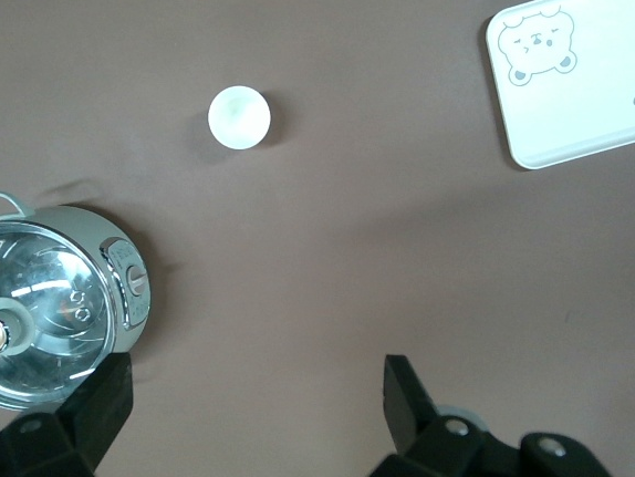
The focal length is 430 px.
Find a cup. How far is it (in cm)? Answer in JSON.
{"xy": [239, 116], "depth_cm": 56.8}
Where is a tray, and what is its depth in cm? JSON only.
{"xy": [569, 72], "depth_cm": 58.5}
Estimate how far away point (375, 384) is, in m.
0.657
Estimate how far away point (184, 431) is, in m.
0.679
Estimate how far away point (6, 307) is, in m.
0.486
